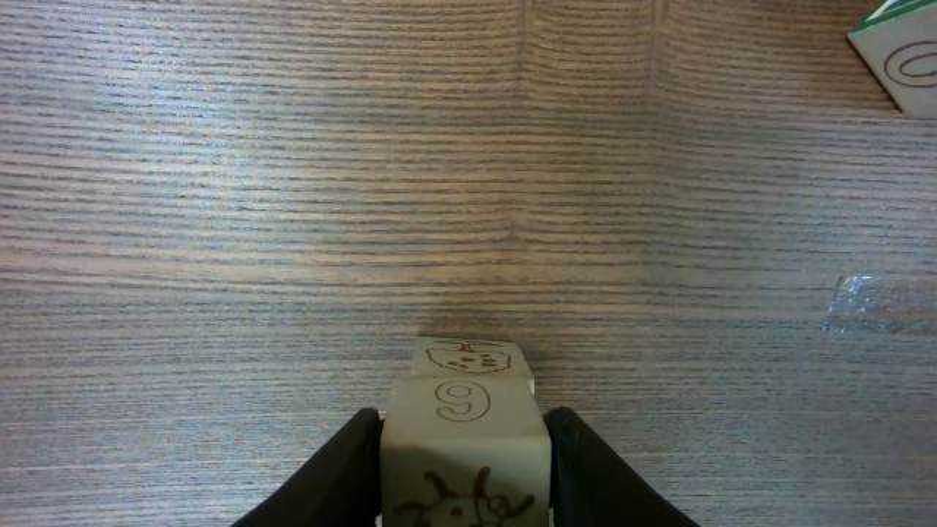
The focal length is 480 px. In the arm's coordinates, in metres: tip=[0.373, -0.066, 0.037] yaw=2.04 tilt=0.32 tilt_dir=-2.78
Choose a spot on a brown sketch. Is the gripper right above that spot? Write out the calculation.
Brown sketch: pixel (476, 504)
Going straight down, the gripper lands at: (464, 433)
Offset right in the image ≈ 0.002 m
Offset up in the image ≈ -0.007 m
Image right, in the arm's axes = (cos(yaw), sin(yaw)) = (cos(2.04), sin(2.04)) = (-0.452, 0.892)
Image up, in the arm's axes = (-sin(yaw), cos(yaw)) = (-0.892, -0.452)
Move = offset right · image right + offset up · image up = 0.002 · (-0.452, 0.892) + (-0.007) · (-0.892, -0.452) = (0.005, 0.005) m
New position = tip + move = (0.373, -0.066) + (0.005, 0.005) = (0.378, -0.061) m
Length of the move = √(0.005² + 0.005²) = 0.007 m
Lined up (within 0.02 m)? 0.007 < 0.02, so yes
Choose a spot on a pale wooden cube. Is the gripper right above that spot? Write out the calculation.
Pale wooden cube: pixel (463, 438)
Going straight down, the gripper lands at: (464, 433)
Offset right in the image ≈ 0.000 m
Offset up in the image ≈ 0.006 m
Image right, in the arm's axes = (cos(yaw), sin(yaw)) = (cos(2.04), sin(2.04)) = (-0.452, 0.892)
Image up, in the arm's axes = (-sin(yaw), cos(yaw)) = (-0.892, -0.452)
Move = offset right · image right + offset up · image up = 0.000 · (-0.452, 0.892) + 0.006 · (-0.892, -0.452) = (-0.005, -0.003) m
New position = tip + move = (0.373, -0.066) + (-0.005, -0.003) = (0.368, -0.069) m
Length of the move = √((-0.005)² + (-0.003)²) = 0.006 m
Lined up (within 0.02 m)? 0.006 < 0.02, so yes
